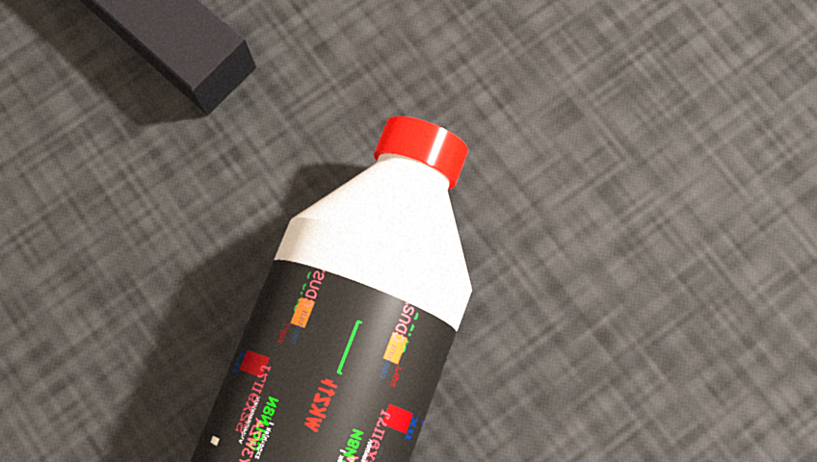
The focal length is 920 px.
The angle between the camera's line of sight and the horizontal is 77 degrees.
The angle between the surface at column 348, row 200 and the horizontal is 46 degrees.
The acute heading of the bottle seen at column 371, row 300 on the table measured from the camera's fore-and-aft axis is 20 degrees.
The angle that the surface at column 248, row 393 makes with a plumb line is 53 degrees.
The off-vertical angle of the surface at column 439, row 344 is 27 degrees.
